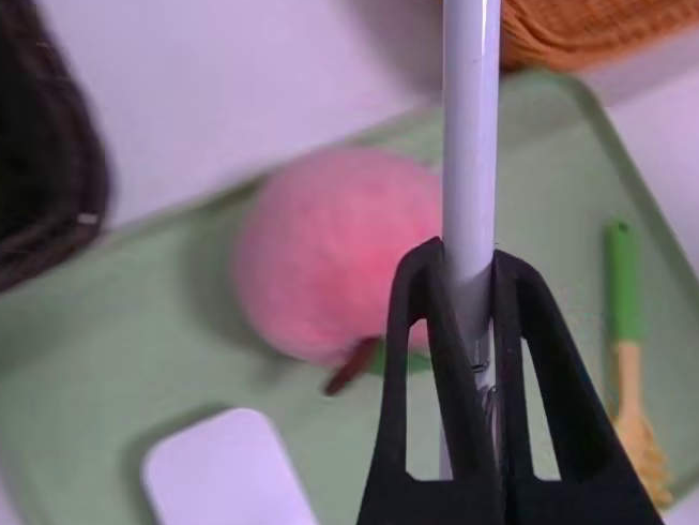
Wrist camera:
[INFO] the spot at (126, 58) distance from viewpoint: 393 millimeters
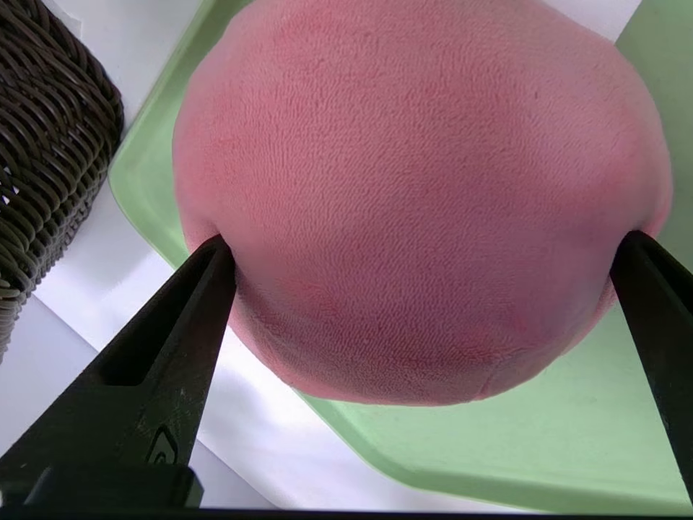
[INFO] the spot at (241, 389) distance from viewpoint: 411 millimeters
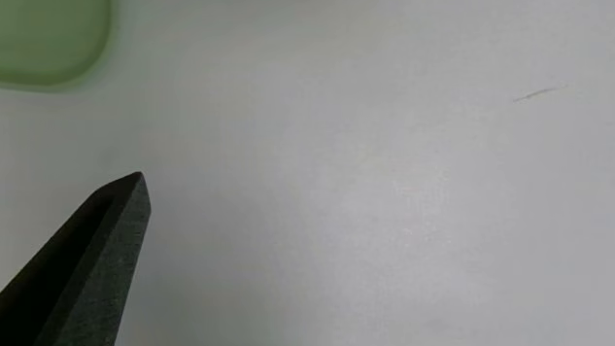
[INFO] the spot at (201, 216) distance from viewpoint: 320 millimeters
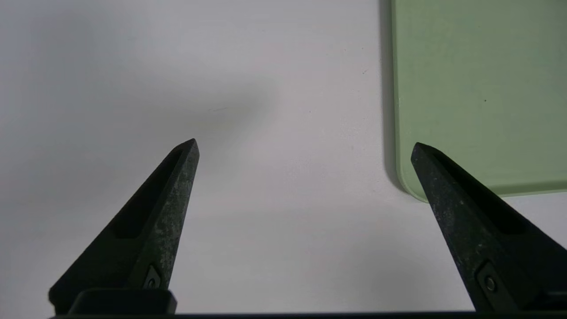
[INFO] the spot at (189, 84) distance from viewpoint: 237 millimeters
